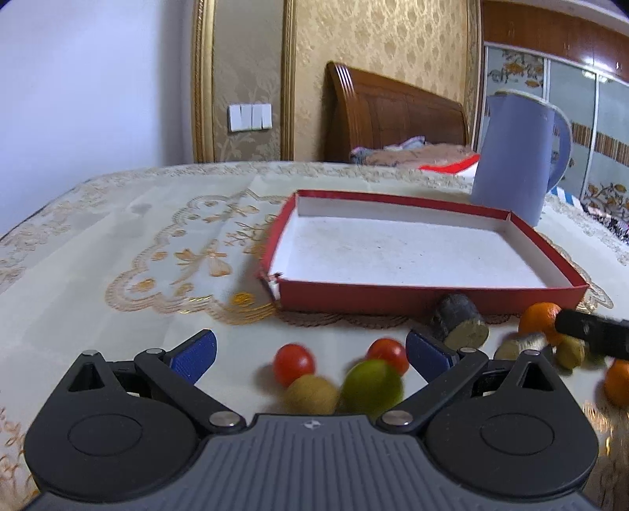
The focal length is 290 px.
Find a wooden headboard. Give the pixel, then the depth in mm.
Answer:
(393, 114), 1384 mm

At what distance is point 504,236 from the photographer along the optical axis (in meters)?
0.35

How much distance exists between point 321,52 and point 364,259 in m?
1.17

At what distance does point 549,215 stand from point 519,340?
0.53m

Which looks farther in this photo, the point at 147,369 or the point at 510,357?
the point at 510,357

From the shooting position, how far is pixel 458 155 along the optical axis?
149.9 cm

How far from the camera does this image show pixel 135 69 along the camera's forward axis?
2.085ft

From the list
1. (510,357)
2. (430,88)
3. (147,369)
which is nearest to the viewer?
(147,369)

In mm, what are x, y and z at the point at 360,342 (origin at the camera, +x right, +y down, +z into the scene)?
(34, 55, 195)

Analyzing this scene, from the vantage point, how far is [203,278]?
0.24 meters

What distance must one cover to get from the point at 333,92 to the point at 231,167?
82.2 cm

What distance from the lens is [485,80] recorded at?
2604mm

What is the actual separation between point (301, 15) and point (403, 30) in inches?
33.79

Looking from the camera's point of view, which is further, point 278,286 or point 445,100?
point 445,100

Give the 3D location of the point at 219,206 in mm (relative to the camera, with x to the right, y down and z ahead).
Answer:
(-132, -80, 404)

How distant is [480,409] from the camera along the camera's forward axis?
57 millimetres

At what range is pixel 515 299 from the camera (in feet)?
0.66

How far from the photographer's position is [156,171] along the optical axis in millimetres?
597
